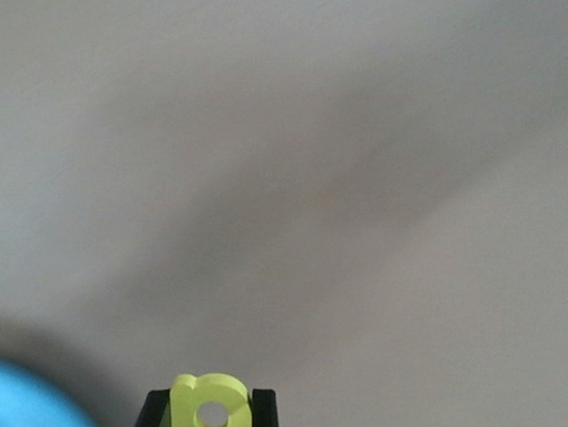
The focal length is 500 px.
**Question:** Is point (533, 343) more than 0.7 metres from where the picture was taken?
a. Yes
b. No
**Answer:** b

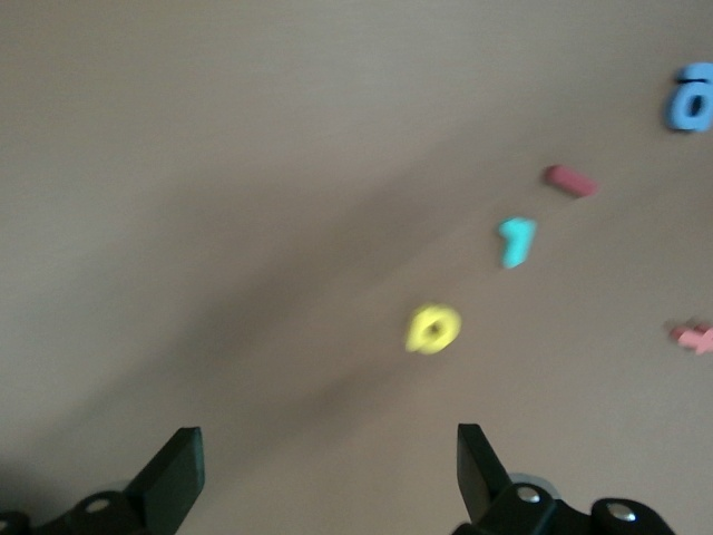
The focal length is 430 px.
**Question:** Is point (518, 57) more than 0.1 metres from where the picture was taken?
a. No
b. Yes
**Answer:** b

